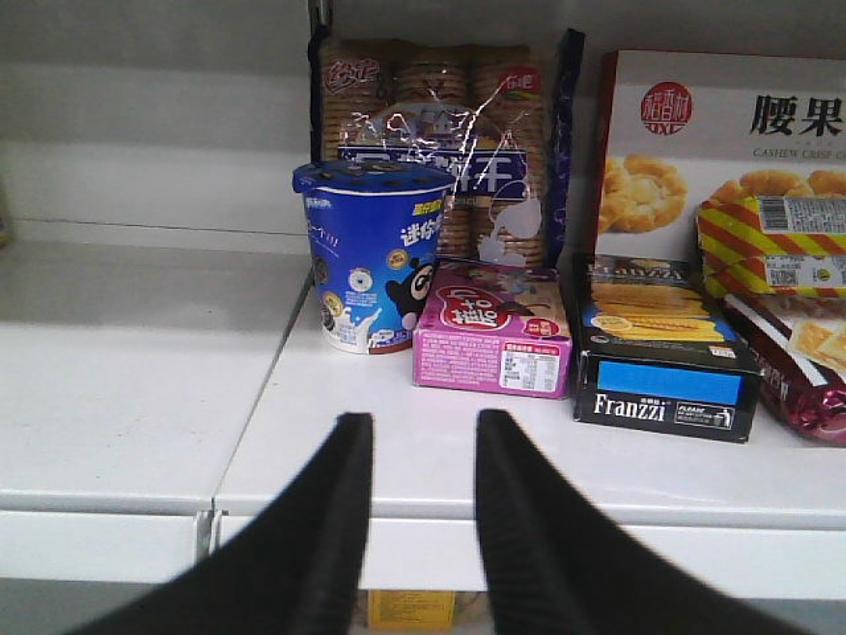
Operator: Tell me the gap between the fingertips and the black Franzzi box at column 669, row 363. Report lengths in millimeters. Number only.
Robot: 229
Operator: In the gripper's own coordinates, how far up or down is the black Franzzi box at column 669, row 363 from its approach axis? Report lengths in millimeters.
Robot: down by 72
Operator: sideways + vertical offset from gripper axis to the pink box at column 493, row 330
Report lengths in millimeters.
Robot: right by 41 and down by 76
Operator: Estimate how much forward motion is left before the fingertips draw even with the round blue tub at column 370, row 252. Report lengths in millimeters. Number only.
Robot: 256
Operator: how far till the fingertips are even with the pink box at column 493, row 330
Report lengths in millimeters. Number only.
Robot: 228
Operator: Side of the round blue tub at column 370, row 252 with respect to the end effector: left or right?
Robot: left
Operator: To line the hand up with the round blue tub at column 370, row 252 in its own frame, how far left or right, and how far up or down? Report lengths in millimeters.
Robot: left by 28 and down by 39
